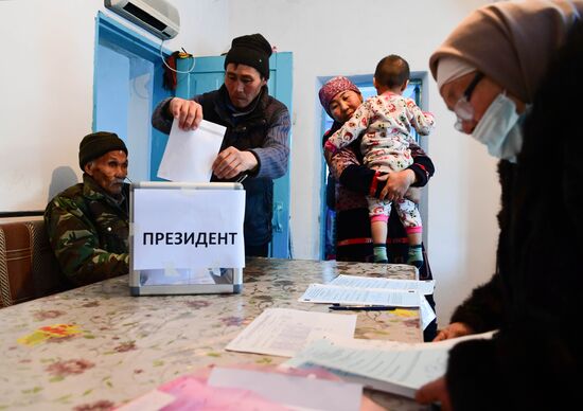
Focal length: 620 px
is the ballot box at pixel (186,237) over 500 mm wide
Nope
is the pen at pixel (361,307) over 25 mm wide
Nope
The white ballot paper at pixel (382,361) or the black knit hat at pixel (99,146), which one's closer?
The white ballot paper
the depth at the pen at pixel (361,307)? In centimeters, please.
138.2 cm
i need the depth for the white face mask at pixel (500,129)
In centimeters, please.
106.0 cm
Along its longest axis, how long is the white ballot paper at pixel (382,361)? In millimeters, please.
351 mm
